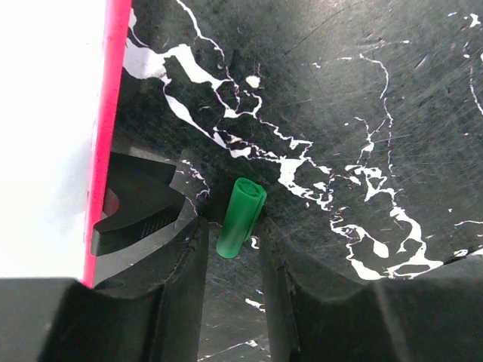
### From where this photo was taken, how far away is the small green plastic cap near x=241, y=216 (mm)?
Approx. 130 mm.

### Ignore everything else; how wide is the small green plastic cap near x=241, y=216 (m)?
Approx. 0.013 m.

